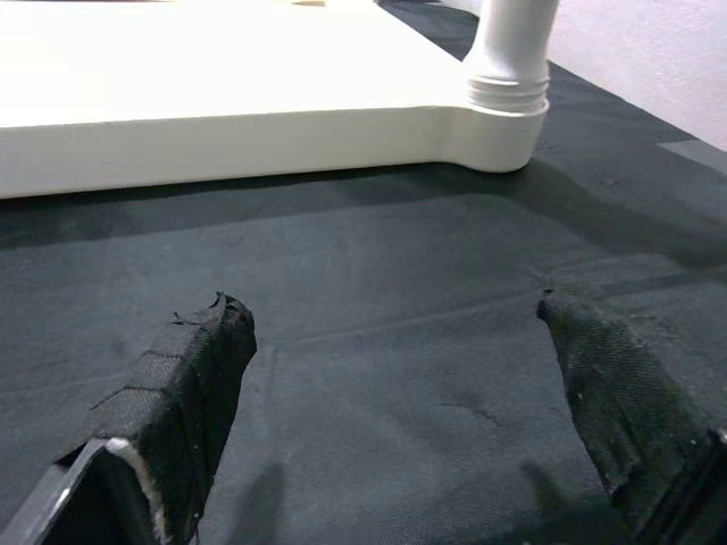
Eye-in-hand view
[INFO] the spot at <101, 438> or the spot at <122, 152> in front: spot at <101, 438>
[INFO] the spot at <302, 485> range from camera (cm): 14.1
[INFO] closest between the spot at <478, 443> and the spot at <5, 336>: spot at <478, 443>
[INFO] camera depth of the spot at <365, 223> (cm): 25.6
[INFO] the spot at <72, 292> depth (cm): 20.2
